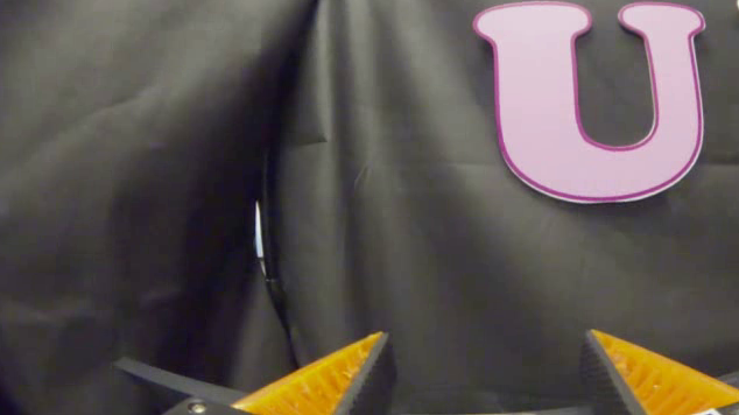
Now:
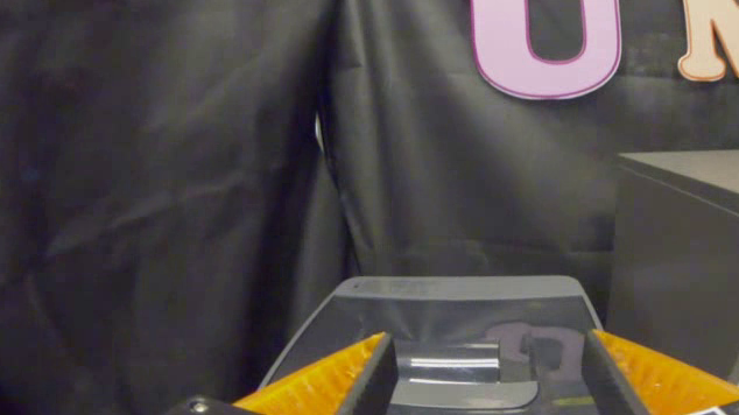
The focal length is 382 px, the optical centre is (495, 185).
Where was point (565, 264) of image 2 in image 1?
hidden
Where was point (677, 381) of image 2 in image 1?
on the gripper
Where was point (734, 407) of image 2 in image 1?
on the gripper
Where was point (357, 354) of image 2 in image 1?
on the gripper
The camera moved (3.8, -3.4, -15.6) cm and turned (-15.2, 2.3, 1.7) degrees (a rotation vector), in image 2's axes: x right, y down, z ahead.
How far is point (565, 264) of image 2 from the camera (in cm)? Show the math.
Match in image 1: hidden, so can't triangulate
Estimated depth ≈ 68.7 cm
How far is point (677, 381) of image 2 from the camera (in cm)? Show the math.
Match in image 1: it moves with the camera, so can't triangulate
Estimated depth ≈ 9.6 cm
